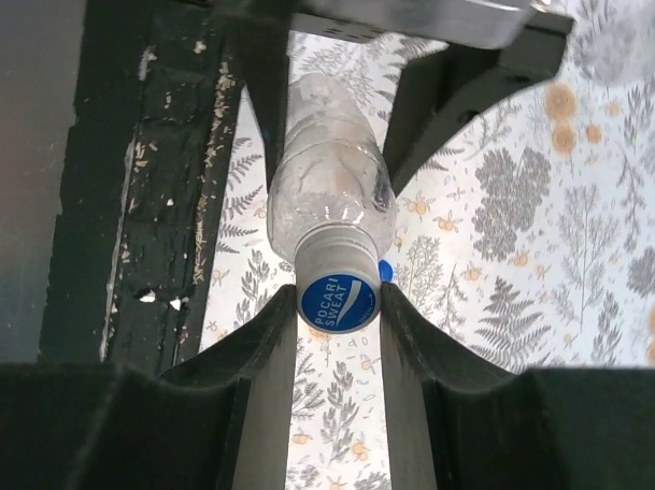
Report fingertip-to-cap at pixel [336, 263] range.
about 0.014 m
